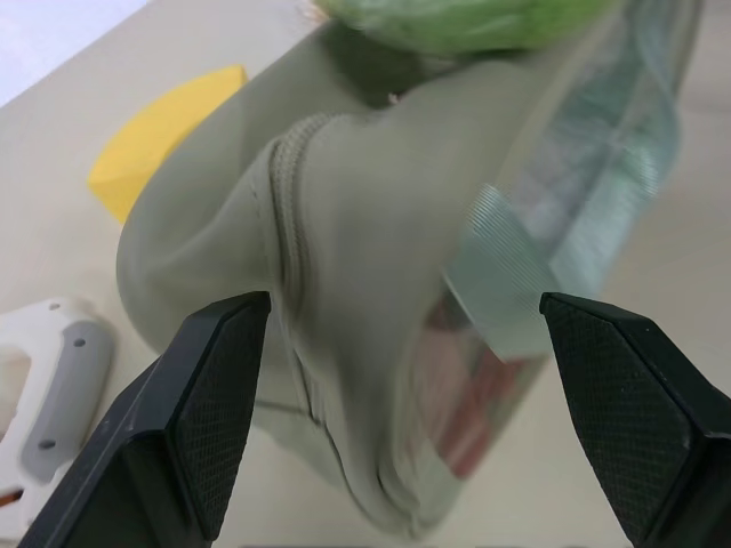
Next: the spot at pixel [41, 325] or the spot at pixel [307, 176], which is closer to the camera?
spot at pixel [307, 176]

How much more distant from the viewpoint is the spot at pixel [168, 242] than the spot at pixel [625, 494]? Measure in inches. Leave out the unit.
1.4

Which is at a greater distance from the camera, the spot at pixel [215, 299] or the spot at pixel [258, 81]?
spot at pixel [258, 81]

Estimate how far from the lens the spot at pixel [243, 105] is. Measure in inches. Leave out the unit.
5.2

